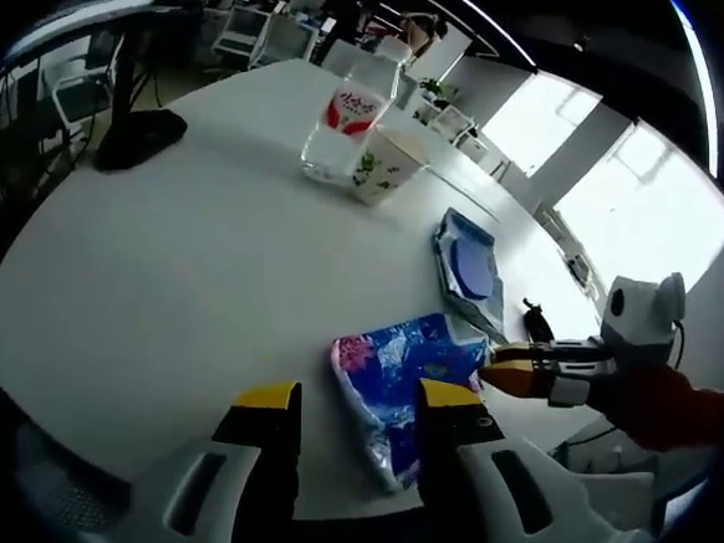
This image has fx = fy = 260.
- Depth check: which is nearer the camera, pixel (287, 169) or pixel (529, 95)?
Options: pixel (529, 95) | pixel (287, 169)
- pixel (287, 169)
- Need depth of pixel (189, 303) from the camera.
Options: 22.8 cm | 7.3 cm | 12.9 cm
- 12.9 cm
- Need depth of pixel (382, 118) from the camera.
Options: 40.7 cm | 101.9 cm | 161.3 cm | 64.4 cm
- 64.4 cm
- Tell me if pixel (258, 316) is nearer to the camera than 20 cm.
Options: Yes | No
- Yes
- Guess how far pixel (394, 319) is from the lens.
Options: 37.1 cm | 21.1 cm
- 21.1 cm
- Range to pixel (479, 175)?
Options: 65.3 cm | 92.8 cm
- 92.8 cm
